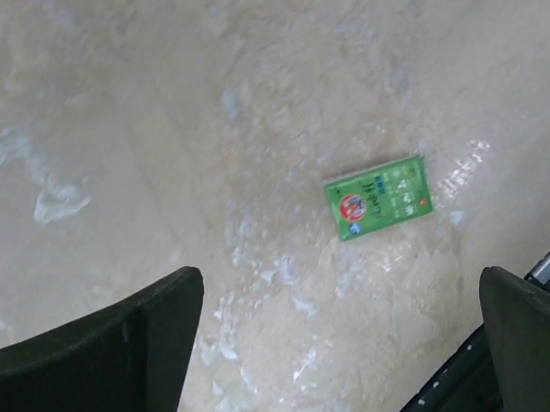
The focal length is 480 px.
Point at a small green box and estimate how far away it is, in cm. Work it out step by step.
Location: (380, 196)
Edge pixels: (331, 212), (426, 182)
Apparent size = √((426 - 331)² + (212 - 182)²) = 100 px
Real size ≈ 5.6 cm
Depth = focal length · real size / apparent size = 480 · 5.6 / 100 = 26.9 cm
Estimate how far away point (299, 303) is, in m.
0.293
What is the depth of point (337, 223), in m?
0.268
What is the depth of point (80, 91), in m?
0.260
